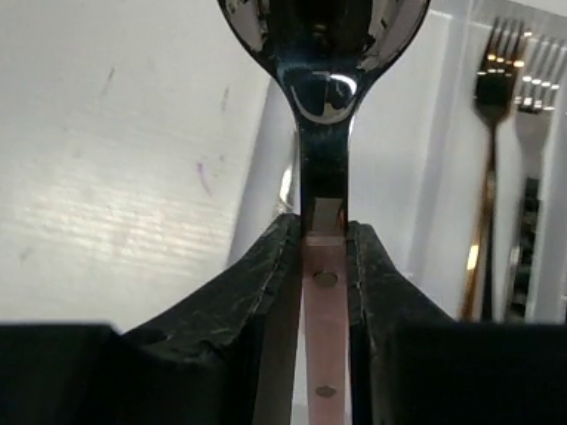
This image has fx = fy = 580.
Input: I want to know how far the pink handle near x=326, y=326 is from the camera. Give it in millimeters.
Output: Close to 143 mm.
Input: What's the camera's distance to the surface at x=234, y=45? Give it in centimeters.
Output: About 33.5 cm.
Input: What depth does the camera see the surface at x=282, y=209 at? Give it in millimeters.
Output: The depth is 325 mm.
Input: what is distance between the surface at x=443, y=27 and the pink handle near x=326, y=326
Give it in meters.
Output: Best guess: 0.257 m.
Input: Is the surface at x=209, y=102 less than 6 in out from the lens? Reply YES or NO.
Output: NO
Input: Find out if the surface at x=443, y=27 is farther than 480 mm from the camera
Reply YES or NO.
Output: NO
